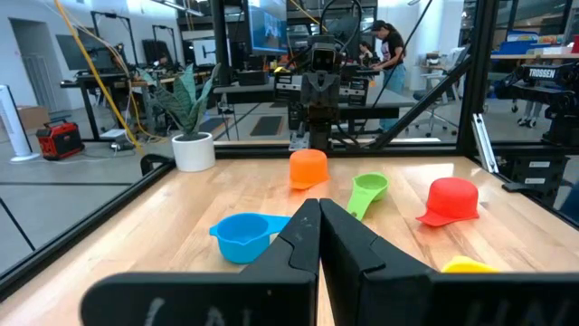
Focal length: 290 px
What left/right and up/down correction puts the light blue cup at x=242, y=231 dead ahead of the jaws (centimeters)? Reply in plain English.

Slide 8 centimeters left and 17 centimeters down.

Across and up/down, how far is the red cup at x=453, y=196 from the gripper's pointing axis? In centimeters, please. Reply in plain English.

Move 24 centimeters right and 14 centimeters down.

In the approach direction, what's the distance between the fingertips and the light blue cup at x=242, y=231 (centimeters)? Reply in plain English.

That'd be 26 centimeters.

